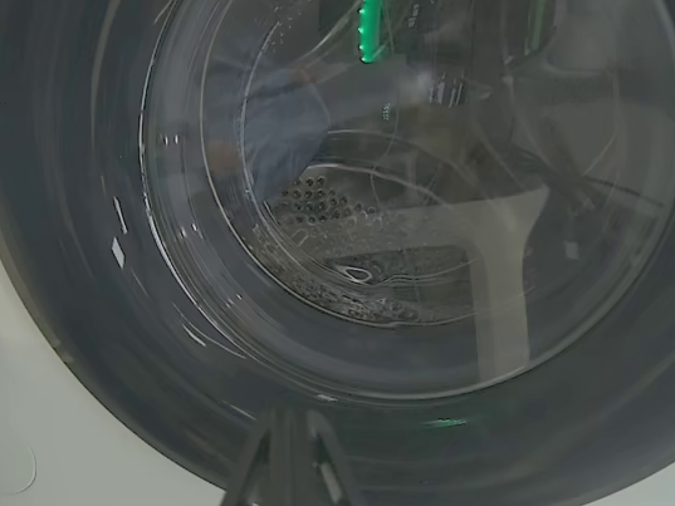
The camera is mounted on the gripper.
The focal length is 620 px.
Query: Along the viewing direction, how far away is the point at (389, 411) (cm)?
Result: Somewhere near 42.3 centimeters.
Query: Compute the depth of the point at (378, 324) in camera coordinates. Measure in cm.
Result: Around 44.1 centimeters.
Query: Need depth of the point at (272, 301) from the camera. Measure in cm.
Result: Depth: 44.7 centimeters.
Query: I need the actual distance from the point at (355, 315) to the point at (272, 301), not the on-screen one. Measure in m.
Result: About 0.061 meters.
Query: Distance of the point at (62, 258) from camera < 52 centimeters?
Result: Yes
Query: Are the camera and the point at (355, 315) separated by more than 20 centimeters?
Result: Yes
